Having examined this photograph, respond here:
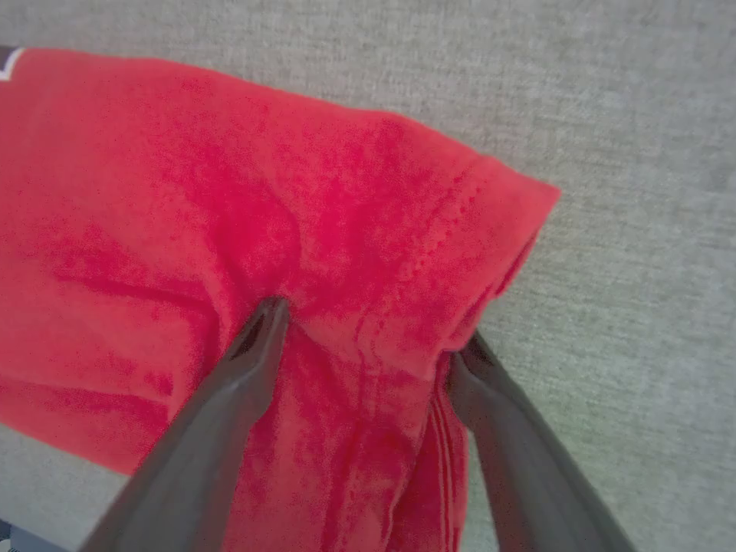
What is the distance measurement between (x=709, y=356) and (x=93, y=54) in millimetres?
177

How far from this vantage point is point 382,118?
0.088 metres

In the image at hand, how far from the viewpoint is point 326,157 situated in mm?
92

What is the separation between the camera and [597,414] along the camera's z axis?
93mm

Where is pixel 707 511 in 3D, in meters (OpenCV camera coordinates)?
(0.083, 0.058, 0.093)

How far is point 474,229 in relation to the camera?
84 millimetres

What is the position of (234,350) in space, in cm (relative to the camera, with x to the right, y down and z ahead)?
(-3.0, 1.7, 8.3)

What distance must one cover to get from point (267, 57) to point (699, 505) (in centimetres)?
15.4

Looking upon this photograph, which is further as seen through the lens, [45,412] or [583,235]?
[45,412]

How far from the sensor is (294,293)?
99 mm

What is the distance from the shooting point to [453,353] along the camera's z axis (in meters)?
0.090

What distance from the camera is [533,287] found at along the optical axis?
0.297 feet

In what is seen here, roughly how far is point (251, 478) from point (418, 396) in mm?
57

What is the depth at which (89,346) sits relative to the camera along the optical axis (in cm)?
11.2

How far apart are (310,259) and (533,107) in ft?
0.205

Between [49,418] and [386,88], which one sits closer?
[386,88]

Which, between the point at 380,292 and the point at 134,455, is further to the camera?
the point at 134,455
